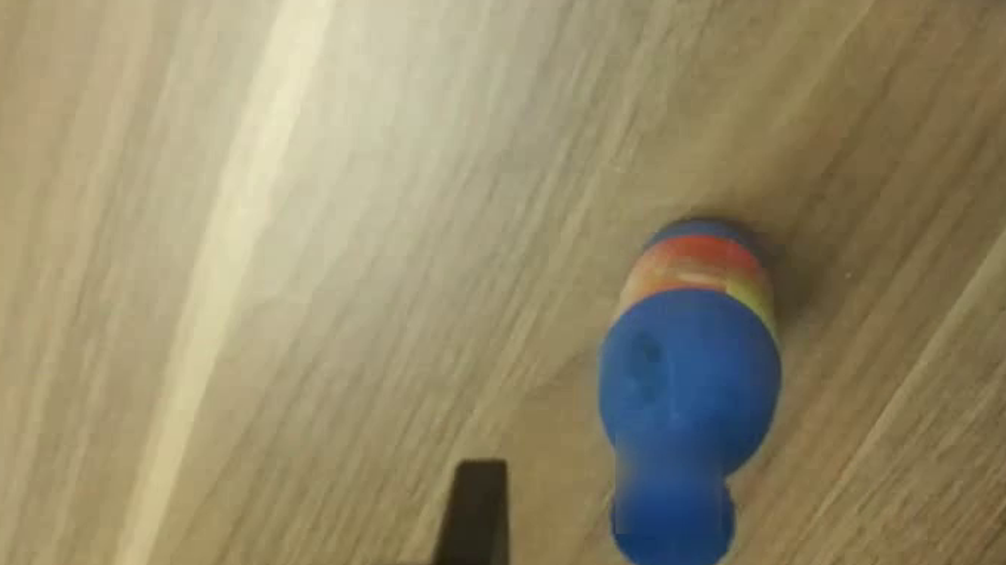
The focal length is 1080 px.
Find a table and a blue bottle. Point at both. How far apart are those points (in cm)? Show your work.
Table: pixel (338, 262), depth ≈ 26.3 cm
Blue bottle: pixel (690, 366), depth ≈ 17.6 cm
Gap across the image ≈ 8.0 cm
Depth gap = 26.3 - 17.6 = 8.7 cm
Total distance = √(gap across the image² + depth gap²) = √(8.0² + 8.7²) = 11.8 cm
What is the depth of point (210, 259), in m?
0.268
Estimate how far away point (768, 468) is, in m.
0.266
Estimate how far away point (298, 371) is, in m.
0.276
